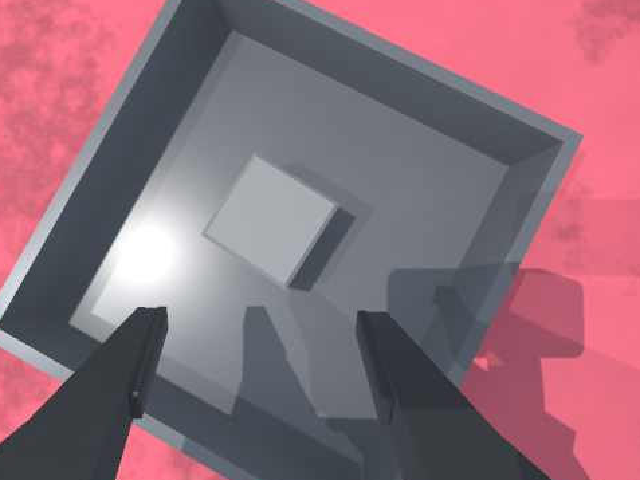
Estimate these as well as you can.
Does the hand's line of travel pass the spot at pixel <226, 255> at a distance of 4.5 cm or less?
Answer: Yes.
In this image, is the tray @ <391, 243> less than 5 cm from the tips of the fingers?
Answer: No.
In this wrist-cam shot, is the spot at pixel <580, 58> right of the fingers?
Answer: Yes.
